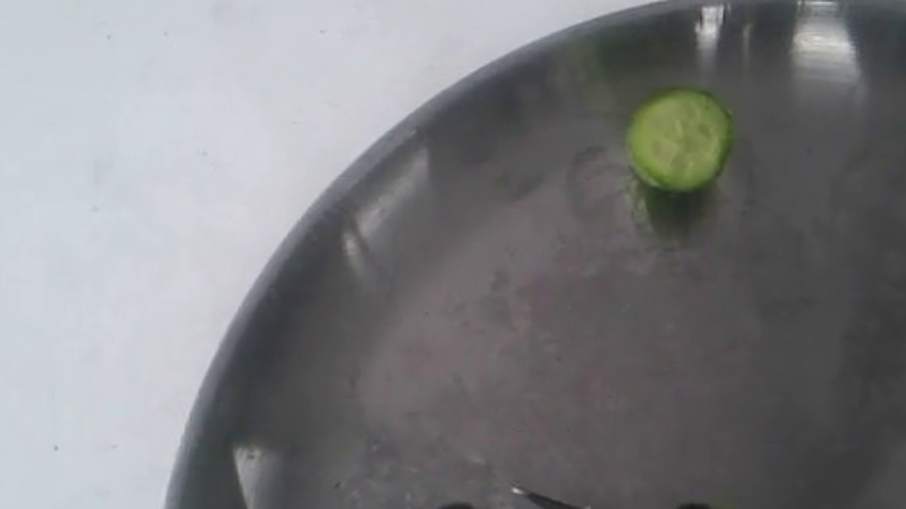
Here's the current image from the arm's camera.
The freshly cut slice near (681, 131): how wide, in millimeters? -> Maybe 23 mm.
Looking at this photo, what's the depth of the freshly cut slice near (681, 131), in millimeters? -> 193 mm.
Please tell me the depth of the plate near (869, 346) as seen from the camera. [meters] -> About 0.196 m.
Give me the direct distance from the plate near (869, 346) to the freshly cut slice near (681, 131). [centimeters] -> About 6.3 cm apart.
